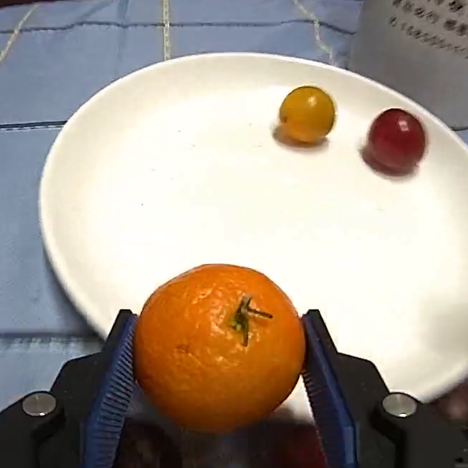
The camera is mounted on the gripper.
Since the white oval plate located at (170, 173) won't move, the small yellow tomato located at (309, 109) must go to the left in the image to meet it.
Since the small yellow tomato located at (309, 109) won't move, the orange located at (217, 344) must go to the right in the image to meet it.
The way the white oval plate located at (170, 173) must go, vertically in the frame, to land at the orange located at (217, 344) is down.
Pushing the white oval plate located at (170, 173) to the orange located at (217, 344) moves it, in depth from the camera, closer
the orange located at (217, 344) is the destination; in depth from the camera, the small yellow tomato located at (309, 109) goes closer
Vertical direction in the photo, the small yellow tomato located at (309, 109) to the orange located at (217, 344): down.
